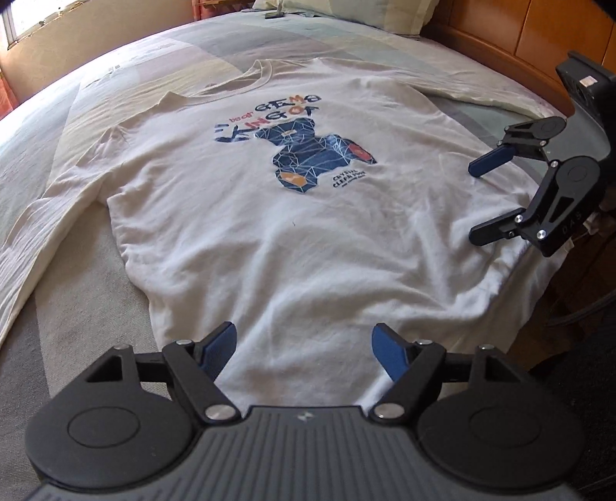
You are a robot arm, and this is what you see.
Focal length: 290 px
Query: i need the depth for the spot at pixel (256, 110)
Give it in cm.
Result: 32 cm
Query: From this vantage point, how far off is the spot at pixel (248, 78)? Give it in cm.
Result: 39 cm
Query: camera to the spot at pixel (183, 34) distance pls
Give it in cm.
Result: 74 cm
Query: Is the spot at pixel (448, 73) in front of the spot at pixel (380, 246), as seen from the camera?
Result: no
